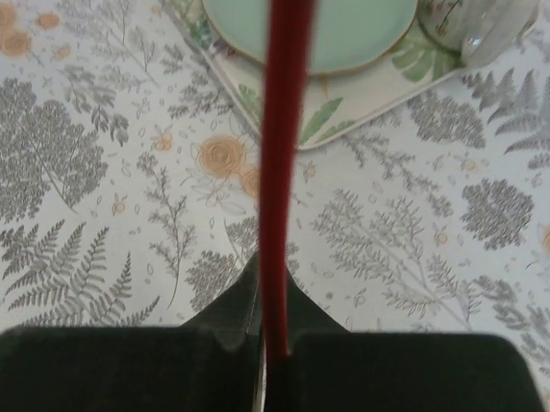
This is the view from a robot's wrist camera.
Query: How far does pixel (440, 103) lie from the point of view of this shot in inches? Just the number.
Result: 13.5
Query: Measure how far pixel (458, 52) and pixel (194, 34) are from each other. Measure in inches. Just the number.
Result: 9.7
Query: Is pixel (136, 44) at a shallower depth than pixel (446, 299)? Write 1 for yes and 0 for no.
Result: 0
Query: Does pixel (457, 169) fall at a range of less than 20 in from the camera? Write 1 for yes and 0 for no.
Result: 1
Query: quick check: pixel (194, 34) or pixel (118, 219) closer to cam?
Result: pixel (118, 219)
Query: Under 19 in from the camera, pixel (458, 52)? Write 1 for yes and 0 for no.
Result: 1
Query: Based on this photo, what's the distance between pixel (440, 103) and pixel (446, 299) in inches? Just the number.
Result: 6.9
